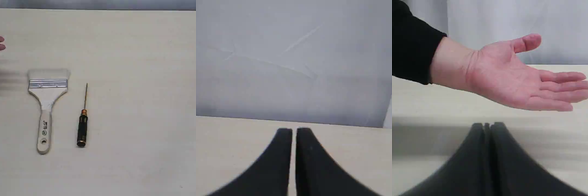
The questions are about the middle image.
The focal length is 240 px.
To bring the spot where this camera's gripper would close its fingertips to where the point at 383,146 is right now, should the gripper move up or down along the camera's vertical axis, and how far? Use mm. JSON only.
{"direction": "down", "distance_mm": 98}

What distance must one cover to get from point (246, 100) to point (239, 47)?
6.51 inches

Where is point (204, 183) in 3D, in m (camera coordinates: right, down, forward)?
(-0.160, 0.152, 0.440)

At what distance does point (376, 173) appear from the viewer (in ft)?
1.666

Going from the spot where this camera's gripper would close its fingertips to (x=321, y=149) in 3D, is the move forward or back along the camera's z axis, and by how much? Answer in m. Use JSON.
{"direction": "back", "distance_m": 0.028}

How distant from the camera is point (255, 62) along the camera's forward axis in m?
0.723

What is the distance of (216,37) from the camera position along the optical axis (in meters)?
0.701

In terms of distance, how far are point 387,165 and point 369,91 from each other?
26.1 cm

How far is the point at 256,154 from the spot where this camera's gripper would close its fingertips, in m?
0.440

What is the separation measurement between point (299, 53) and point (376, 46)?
0.217m

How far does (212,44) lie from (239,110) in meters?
0.218

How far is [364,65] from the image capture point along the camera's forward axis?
0.712 metres

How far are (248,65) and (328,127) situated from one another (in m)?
0.300

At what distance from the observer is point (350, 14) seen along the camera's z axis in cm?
66.7

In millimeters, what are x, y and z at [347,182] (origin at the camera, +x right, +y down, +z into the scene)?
(15, 24, 71)

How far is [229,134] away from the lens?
0.618 meters

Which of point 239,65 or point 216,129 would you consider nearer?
point 216,129

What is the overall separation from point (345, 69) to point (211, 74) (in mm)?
404

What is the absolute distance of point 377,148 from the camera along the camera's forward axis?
0.606 metres

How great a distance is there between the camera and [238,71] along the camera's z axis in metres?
0.734

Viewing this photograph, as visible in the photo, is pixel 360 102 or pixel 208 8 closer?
pixel 208 8

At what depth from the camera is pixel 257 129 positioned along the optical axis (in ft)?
2.146

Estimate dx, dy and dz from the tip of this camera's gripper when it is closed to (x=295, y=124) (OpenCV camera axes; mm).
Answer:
(5, 54, 588)

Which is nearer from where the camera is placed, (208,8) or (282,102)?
(208,8)

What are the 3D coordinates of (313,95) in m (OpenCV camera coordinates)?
(0.060, -0.006, 0.750)
